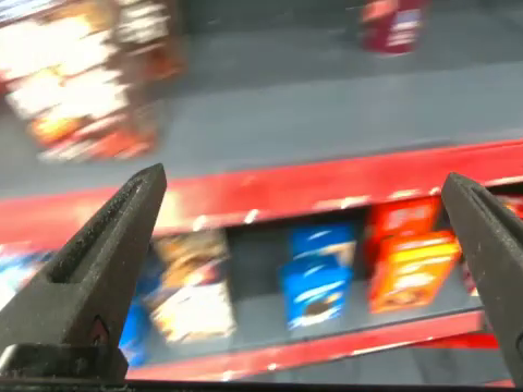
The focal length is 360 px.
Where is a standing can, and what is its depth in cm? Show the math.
Location: (390, 24)
Edges: (363, 27), (420, 27)
Apparent size = 420 − 363 = 57 px
Actual size ≈ 6.2 cm
Distance = focal length × actual size / apparent size = 360 × 6.2 / 57 = 39.2 cm
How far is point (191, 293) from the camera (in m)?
0.501
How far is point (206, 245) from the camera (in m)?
0.644
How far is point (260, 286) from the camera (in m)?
0.650
